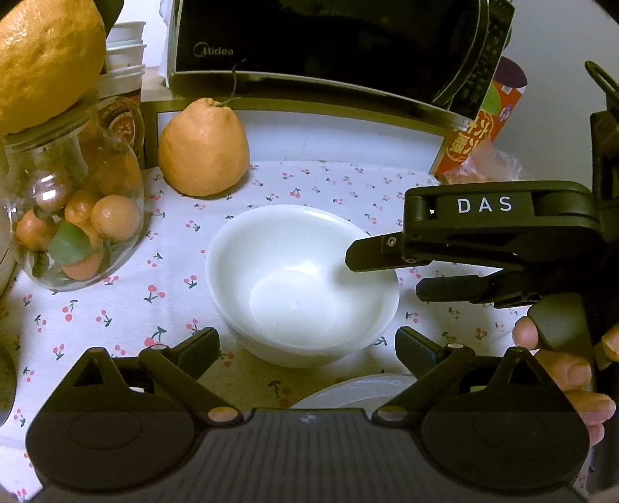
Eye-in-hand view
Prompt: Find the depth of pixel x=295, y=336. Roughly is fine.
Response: approximately 7 in

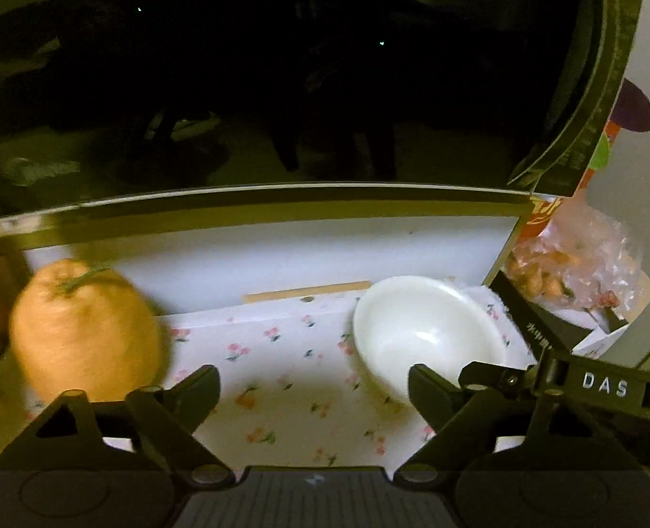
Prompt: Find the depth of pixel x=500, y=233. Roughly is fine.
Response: approximately 14 in

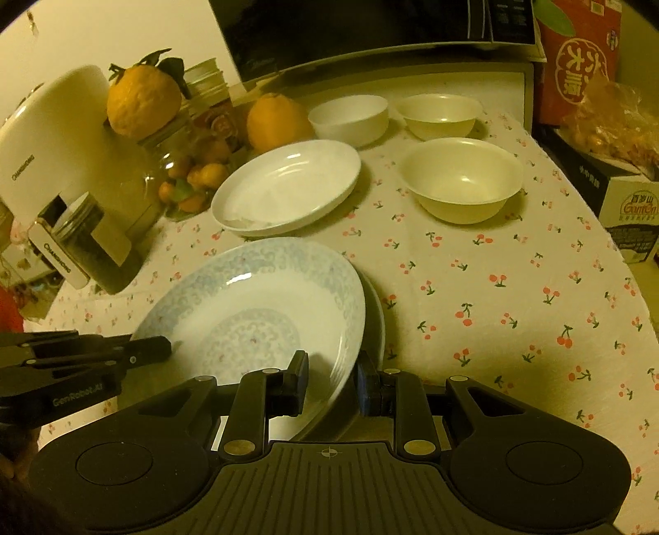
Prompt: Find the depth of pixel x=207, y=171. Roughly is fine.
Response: approximately 14 in

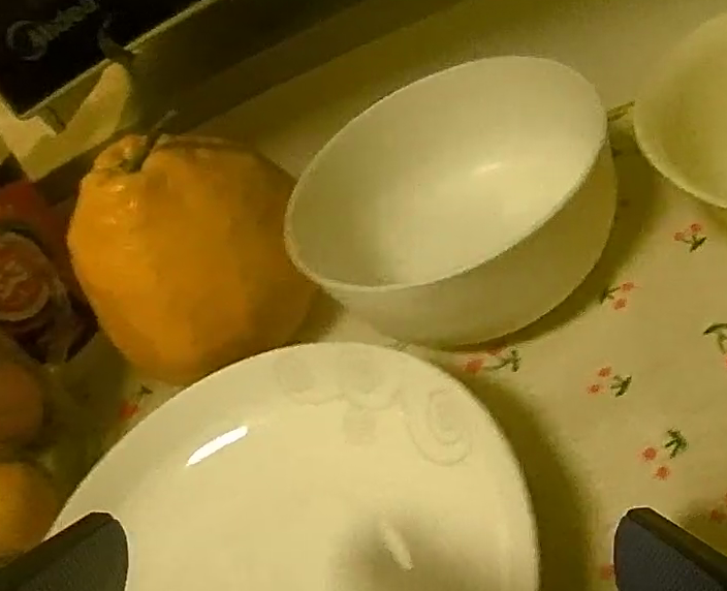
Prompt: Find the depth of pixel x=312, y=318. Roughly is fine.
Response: approximately 11 in

